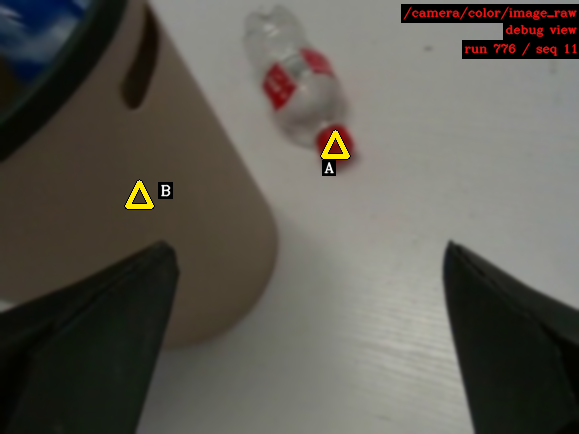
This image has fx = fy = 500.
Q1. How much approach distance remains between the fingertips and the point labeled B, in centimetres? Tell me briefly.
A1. Estimated 7.8cm.

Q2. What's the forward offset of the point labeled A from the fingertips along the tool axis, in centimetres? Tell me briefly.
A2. Approx. 21.4cm.

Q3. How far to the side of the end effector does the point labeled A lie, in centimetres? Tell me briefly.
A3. Should be 0.9cm to the right.

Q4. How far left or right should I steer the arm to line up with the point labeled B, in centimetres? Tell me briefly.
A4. That's 9.0cm to the left.

